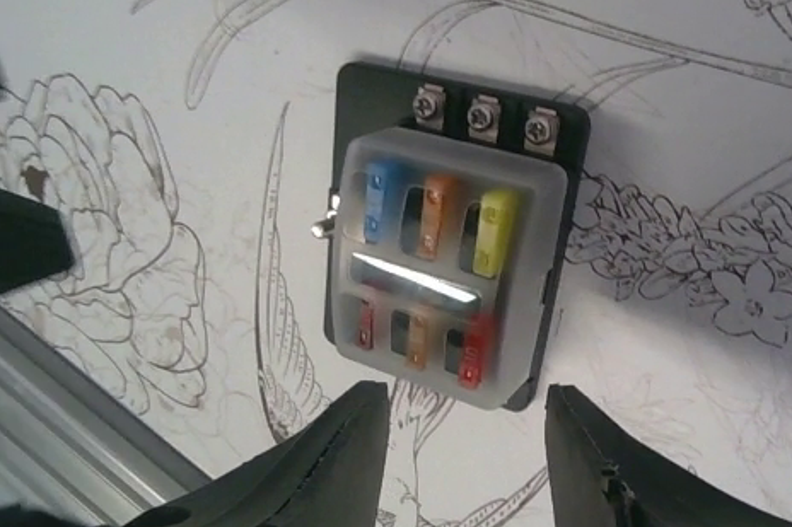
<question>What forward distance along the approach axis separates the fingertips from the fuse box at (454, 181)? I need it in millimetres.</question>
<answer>40 millimetres</answer>
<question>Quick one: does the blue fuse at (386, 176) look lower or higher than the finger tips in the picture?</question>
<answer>higher</answer>
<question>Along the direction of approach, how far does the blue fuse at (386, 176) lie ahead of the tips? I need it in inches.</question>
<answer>1.8 inches</answer>
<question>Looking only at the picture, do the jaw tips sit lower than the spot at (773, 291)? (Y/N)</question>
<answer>Y</answer>
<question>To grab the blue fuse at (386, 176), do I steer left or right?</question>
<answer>left</answer>
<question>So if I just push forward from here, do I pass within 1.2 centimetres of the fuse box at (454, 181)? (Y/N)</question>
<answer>N</answer>
